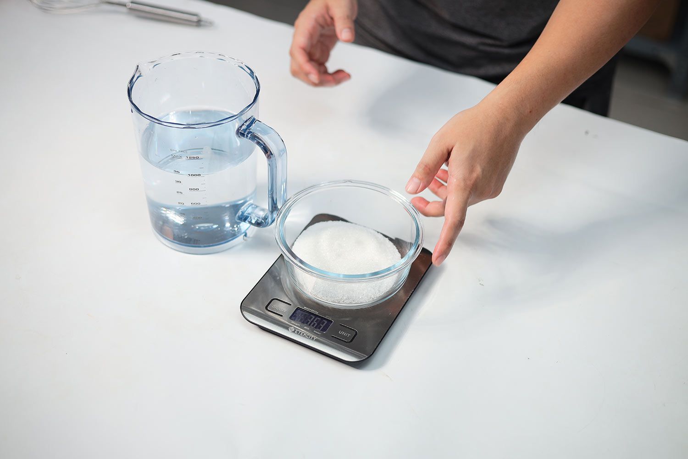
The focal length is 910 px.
Let me know the depth of the clear glass bowl. Tell me briefly.
Around 1.087 meters.
Looking at the clear glass bowl, how wide is it? Tell me briefly.
Best guess: 0.165 meters.
The glass measuring pitcher — depth? Tell me briefly.
1.011 meters.
the glass measuring pitcher, width
Tell me briefly.
Maybe 0.156 meters.
